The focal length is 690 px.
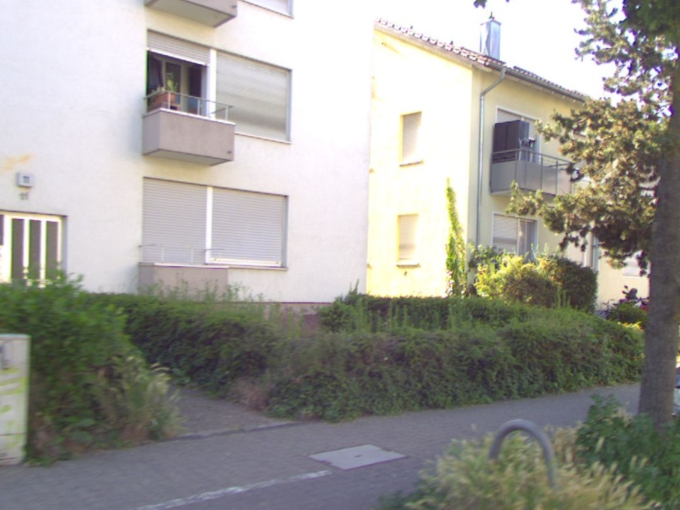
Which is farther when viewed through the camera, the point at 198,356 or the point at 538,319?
the point at 538,319

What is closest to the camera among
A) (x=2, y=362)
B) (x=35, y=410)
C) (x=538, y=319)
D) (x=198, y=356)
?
(x=2, y=362)

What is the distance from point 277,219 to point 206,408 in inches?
353

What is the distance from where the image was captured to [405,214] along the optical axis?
22.4m

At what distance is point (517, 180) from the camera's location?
20.2 m

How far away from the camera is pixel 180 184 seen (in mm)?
14400

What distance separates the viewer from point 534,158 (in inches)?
806

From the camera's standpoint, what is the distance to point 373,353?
7844 millimetres

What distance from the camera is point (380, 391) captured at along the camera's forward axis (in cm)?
782

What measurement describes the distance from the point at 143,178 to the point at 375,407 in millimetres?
8211

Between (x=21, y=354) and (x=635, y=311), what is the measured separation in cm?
2035

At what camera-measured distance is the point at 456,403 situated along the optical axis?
27.9ft

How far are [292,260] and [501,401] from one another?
8129 millimetres

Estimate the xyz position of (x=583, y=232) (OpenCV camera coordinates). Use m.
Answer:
(6.90, -0.61, 19.55)

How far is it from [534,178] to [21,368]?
17.3 m

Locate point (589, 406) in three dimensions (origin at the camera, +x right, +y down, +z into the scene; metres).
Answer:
(3.18, 1.86, 8.66)

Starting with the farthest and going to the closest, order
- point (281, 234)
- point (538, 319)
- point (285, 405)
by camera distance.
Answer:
point (281, 234) > point (538, 319) > point (285, 405)

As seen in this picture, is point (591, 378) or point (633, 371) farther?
point (633, 371)

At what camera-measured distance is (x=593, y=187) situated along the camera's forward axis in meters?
16.4

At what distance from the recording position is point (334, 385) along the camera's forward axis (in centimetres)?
741

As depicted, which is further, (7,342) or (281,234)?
(281,234)

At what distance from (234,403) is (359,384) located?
143cm

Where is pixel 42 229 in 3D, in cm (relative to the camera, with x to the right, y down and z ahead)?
(-544, -44, 1262)
